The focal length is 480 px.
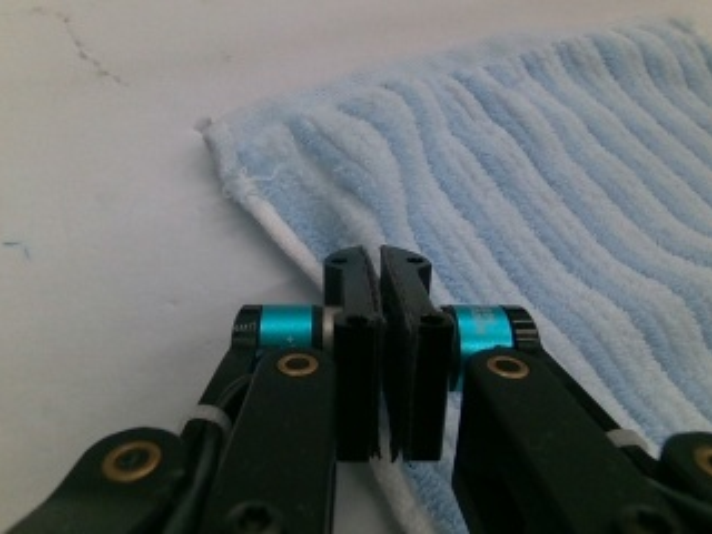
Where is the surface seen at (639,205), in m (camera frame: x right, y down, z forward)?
(0.094, -0.020, 0.167)

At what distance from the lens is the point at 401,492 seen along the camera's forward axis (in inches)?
3.34

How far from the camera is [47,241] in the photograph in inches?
4.18

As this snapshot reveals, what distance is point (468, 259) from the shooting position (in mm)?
121

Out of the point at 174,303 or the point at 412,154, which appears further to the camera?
the point at 412,154

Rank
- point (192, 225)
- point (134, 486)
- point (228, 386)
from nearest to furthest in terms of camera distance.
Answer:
point (134, 486) < point (228, 386) < point (192, 225)

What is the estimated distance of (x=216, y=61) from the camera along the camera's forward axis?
15.4 cm

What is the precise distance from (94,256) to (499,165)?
0.122 meters

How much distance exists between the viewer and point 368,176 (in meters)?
0.133

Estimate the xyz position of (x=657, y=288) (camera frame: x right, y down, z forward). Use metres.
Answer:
(0.088, 0.006, 0.146)

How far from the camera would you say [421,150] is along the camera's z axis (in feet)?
0.502

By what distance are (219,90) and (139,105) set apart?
25mm

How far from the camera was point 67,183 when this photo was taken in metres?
0.115

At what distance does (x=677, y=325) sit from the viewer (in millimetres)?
142

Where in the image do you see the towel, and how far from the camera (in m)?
(575,190), 0.163 m

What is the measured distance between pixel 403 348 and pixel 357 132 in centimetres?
8.4

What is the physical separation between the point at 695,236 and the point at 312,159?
0.128 meters
